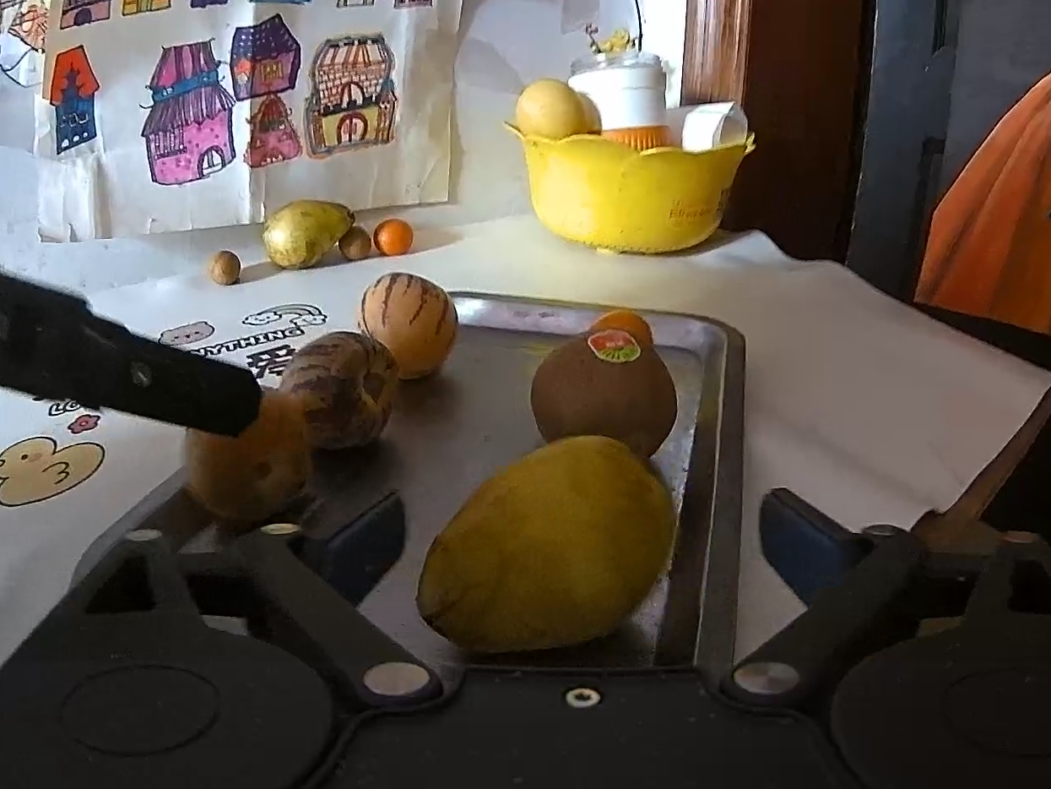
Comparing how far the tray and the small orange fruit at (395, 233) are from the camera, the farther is the small orange fruit.
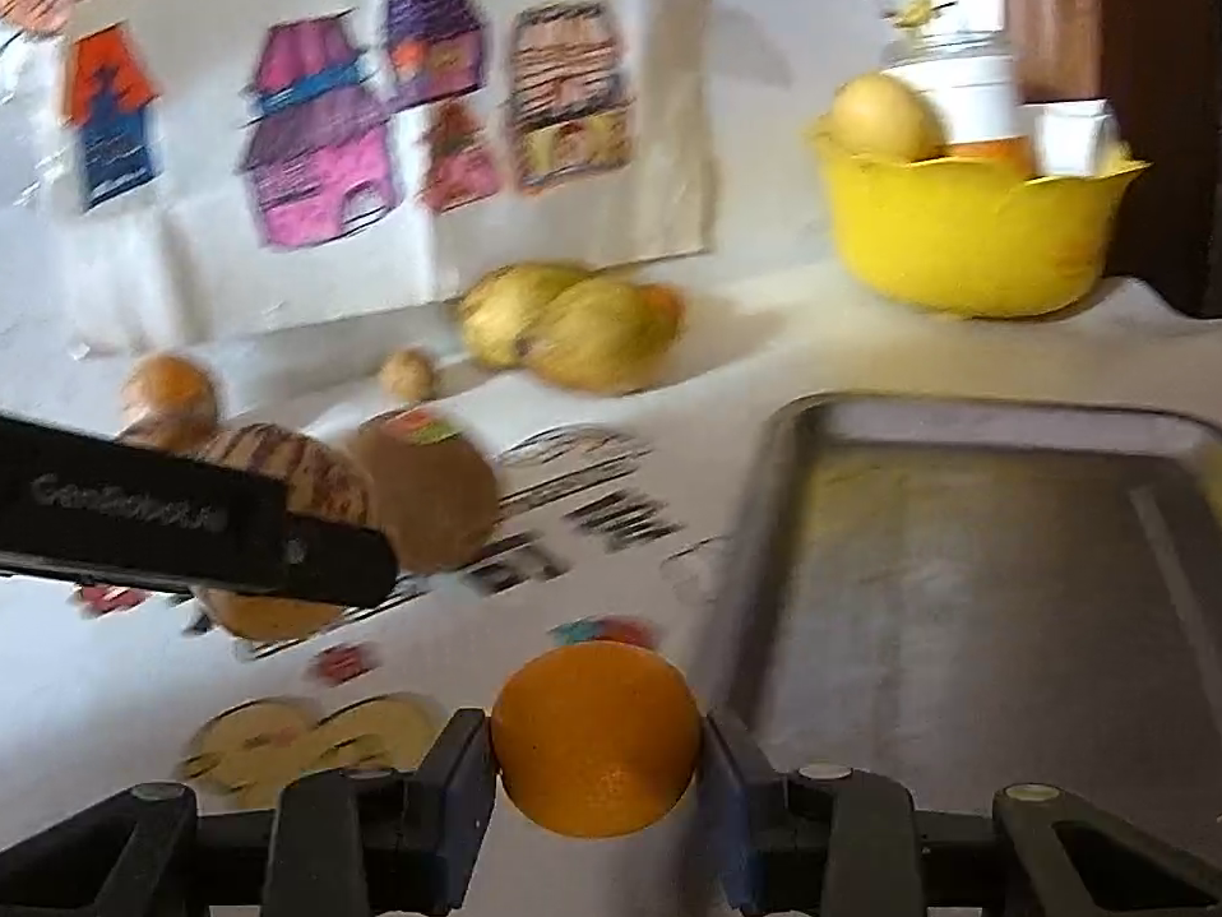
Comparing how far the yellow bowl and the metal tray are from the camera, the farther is the yellow bowl.
